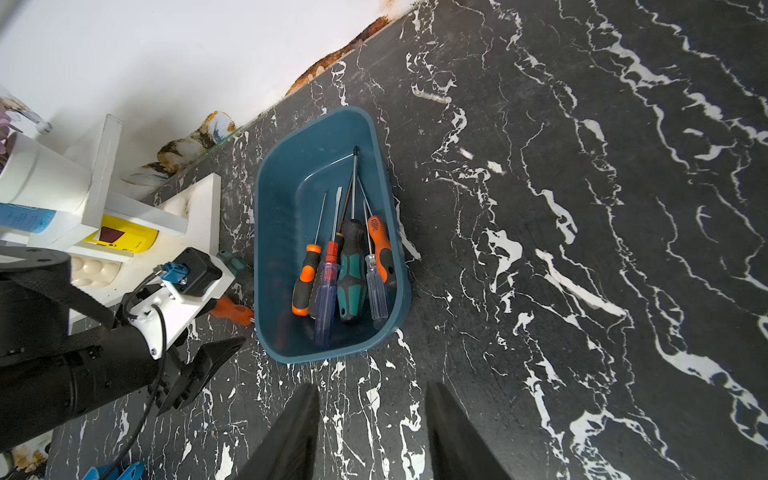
fingers -> the teal storage box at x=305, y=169: lateral, vertical, depth? [cm]
Go 9.6cm to the left, 0.8cm up and 31.1cm forward.
How far must you still advance to be level with the screwdriver at x=302, y=289? [cm]
Looks like 19.3cm.
What's the horizontal offset of the screwdriver at x=302, y=289 from the tool tip in this view? [cm]
8.3cm to the left, more or less.
